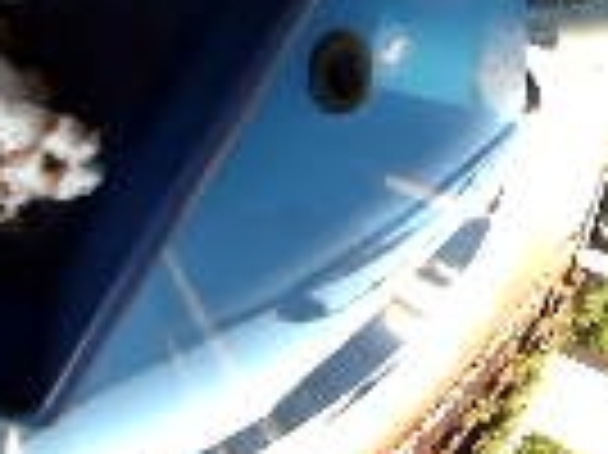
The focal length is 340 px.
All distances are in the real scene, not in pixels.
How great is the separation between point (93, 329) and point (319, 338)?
1.040 feet

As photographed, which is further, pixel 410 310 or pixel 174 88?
pixel 410 310

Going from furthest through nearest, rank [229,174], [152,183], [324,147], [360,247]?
[360,247], [324,147], [229,174], [152,183]

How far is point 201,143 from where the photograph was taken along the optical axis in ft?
0.402

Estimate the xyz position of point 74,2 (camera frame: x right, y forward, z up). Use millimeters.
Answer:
(-125, 131, 117)

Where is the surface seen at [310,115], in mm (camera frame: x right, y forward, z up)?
(7, 275, 90)

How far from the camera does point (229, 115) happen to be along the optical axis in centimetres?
12.2

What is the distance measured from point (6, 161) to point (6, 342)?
0.368 ft

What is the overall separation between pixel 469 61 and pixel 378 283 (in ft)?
1.032

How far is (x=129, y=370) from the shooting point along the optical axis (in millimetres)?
268

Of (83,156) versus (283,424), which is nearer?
(83,156)

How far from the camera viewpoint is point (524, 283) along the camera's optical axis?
454.3 centimetres

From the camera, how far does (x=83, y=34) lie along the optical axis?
143mm

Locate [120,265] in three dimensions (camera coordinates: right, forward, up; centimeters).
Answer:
(-7.1, 12.7, -1.9)

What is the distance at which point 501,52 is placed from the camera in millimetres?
471

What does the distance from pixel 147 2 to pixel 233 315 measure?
0.263 meters

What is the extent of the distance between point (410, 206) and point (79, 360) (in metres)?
0.382

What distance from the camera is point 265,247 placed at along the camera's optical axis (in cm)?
30.1

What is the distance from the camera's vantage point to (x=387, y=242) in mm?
424

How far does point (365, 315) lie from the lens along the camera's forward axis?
0.462 meters

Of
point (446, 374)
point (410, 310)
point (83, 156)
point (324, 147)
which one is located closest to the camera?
point (83, 156)

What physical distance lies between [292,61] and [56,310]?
0.229m

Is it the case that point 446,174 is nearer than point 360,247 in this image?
No
